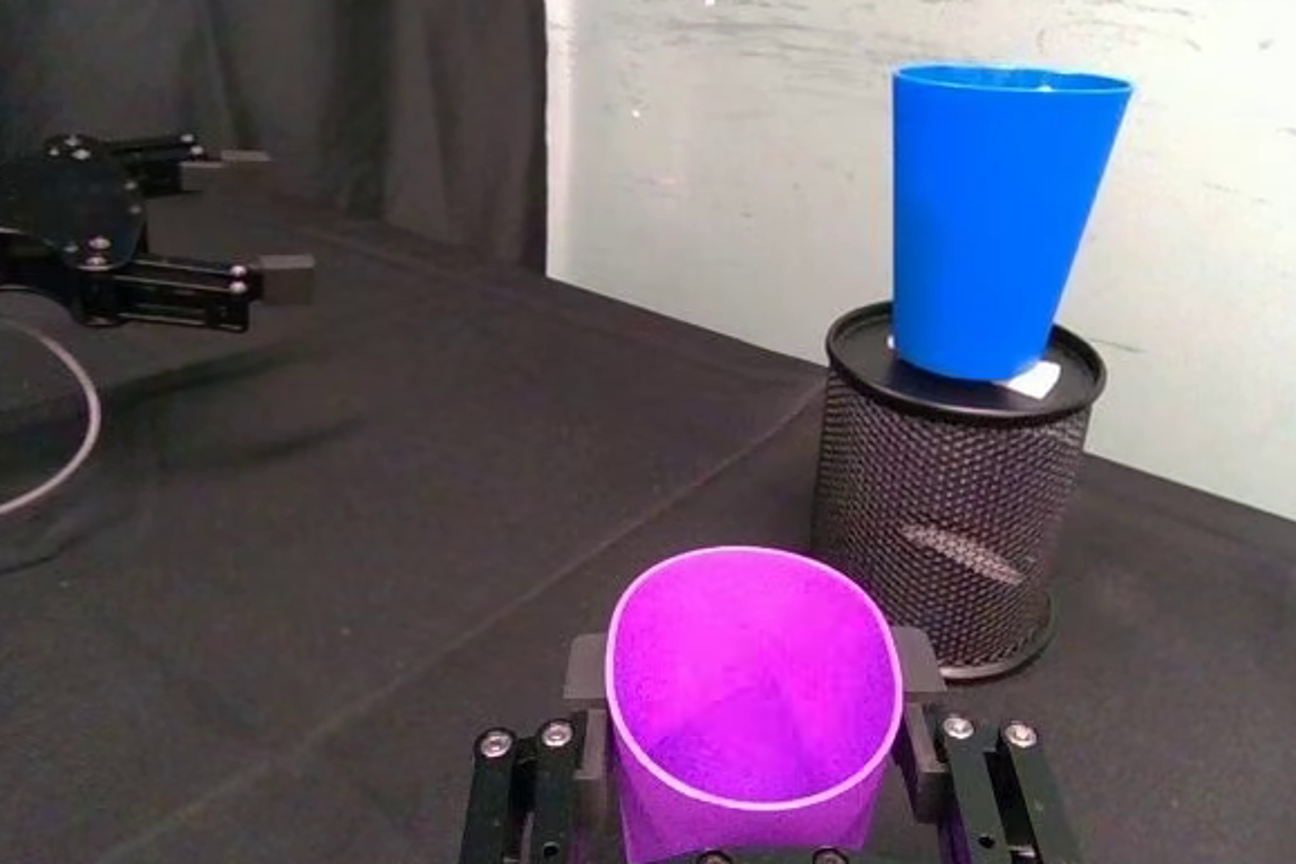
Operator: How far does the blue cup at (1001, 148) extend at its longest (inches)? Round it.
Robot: 4 in
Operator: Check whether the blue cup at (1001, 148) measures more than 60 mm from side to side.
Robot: No
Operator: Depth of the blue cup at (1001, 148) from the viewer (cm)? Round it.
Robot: 22 cm
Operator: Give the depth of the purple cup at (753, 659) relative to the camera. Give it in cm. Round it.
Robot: 17 cm
